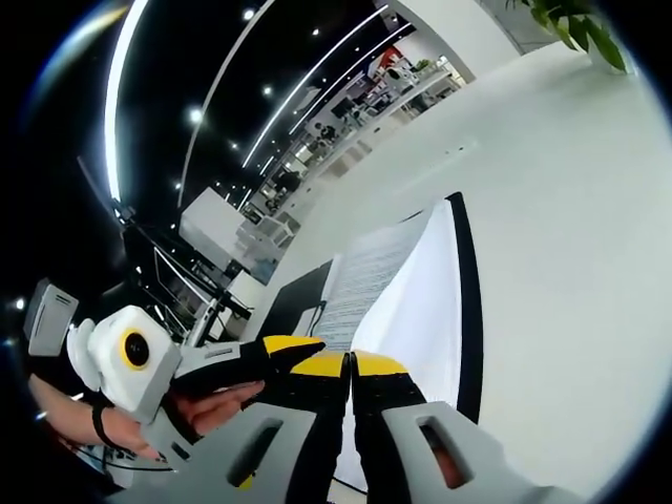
Input: how far is it the top page at (405, 282) to the point at (177, 205)
A: 5007 mm B: 2909 mm
Output: A
Input: how far is it the point at (238, 186) to the point at (286, 361)
A: 1979 mm B: 9187 mm C: 3301 mm D: 5507 mm
Output: D
Input: how far is it the point at (486, 223) to the point at (180, 210)
A: 8066 mm B: 5302 mm
Output: B
Input: how far is it the point at (477, 162) to the point at (443, 207)
A: 247 mm B: 158 mm C: 101 mm D: 385 mm
Output: C
Input: Note to self: check how much farther the point at (177, 205) is from the camera than the top page at (405, 282).
A: 3375 mm B: 737 mm C: 2033 mm D: 1224 mm
Output: A
Input: depth of the point at (477, 162)
A: 255 mm B: 121 mm C: 541 mm
Output: A
